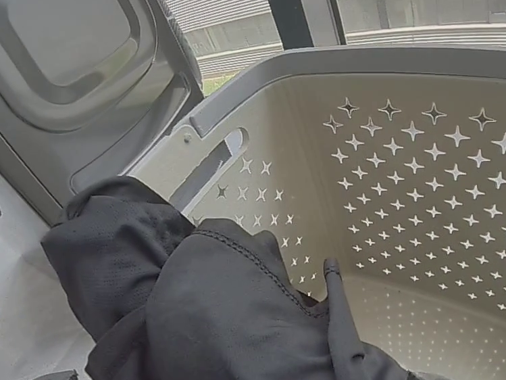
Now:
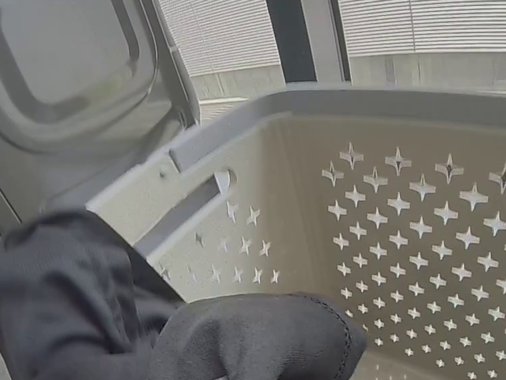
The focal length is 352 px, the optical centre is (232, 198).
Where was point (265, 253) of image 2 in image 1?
[279, 199]
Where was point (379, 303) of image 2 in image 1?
[384, 235]
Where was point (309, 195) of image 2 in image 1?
[314, 145]
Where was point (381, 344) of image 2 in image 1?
[389, 273]
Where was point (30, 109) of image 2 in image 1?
[47, 92]
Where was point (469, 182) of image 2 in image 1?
[452, 124]
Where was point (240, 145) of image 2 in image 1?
[249, 107]
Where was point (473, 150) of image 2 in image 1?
[453, 98]
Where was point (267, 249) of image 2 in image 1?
[280, 196]
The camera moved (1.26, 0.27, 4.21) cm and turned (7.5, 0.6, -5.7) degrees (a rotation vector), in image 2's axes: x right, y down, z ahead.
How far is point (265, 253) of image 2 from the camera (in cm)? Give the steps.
Same point in image 1: (279, 199)
Lens distortion: small
Corrected for the turn = (279, 199) rotated by (-7.5, -0.6, 5.7) degrees = (273, 250)
Parallax in x = 273 - 265 = 8 px, too small to triangulate
Depth by eye ≈ 34.0 cm
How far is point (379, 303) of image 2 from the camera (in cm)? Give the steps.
Same point in image 1: (384, 235)
Lens distortion: too large to triangulate
Depth by eye ≈ 36.2 cm
